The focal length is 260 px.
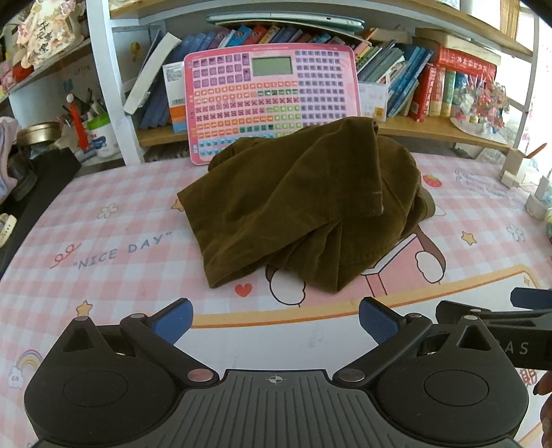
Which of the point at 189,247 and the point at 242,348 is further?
the point at 189,247

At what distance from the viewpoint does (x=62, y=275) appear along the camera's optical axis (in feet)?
0.836

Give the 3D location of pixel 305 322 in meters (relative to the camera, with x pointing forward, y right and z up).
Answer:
(0.215, 0.025, -0.074)

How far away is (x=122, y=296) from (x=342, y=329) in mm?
224

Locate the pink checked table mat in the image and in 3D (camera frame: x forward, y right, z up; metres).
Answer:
[103, 241], at (0.299, -0.240, -0.006)

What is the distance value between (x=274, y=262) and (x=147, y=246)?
163 mm

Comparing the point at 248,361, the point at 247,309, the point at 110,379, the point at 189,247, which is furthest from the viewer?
the point at 189,247

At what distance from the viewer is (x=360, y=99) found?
1.423ft

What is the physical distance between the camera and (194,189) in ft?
0.947

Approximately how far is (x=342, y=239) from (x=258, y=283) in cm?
9.3

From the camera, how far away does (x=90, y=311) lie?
0.722 feet

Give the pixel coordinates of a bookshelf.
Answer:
(431, 86)

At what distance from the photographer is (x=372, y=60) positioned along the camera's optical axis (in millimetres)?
404

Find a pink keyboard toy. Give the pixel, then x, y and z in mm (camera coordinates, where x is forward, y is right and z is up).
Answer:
[272,100], at (397, -8, 234)

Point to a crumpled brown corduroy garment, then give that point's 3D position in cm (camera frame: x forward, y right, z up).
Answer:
(304, 206), at (23.1, 2.5, 2.8)

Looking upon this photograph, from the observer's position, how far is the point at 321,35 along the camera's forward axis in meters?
0.365

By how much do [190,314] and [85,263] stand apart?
246 millimetres

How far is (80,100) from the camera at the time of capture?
1.601 feet

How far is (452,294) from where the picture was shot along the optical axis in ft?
0.719

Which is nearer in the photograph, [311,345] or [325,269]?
[311,345]

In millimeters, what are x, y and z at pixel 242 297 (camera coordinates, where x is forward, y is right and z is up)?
(235, -32, -57)
